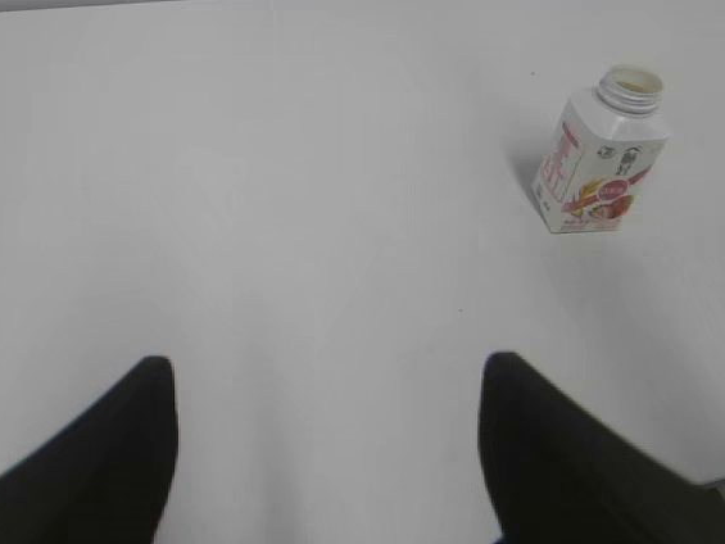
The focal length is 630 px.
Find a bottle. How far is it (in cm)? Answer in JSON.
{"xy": [599, 153], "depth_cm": 40.8}
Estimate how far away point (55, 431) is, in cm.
36.6
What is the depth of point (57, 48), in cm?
64.6
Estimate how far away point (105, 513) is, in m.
0.09
